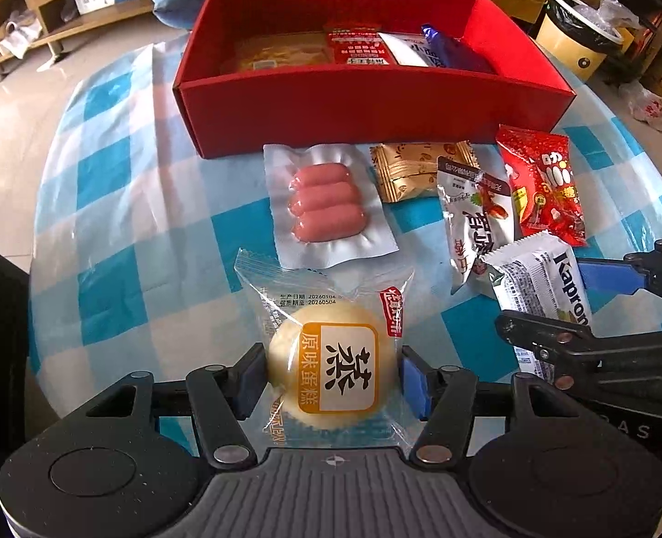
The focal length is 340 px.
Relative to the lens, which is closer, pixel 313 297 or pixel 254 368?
pixel 254 368

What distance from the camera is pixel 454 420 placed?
0.227 ft

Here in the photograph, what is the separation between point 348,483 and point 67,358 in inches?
8.03

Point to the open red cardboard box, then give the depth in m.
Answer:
(373,111), 0.196 m

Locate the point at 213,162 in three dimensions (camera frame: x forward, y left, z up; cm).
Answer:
(21.6, 7.9, 7.2)

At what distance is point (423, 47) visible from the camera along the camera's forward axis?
25.0 centimetres

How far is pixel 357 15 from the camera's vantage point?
27.0 centimetres

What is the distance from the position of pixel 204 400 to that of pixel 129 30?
1134mm

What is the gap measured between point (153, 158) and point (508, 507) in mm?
264

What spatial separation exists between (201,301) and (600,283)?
22.0 cm

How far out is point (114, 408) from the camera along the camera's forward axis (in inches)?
2.91

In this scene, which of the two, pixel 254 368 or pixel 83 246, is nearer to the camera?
pixel 254 368

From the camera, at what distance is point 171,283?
0.185 metres

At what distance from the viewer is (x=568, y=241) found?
0.200 meters

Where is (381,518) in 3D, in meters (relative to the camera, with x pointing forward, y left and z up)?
(0.043, -0.008, -0.040)

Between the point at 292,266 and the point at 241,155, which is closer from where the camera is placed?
the point at 292,266

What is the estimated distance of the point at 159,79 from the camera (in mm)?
249

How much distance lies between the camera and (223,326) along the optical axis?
0.586 ft

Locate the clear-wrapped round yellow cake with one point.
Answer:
[331,372]
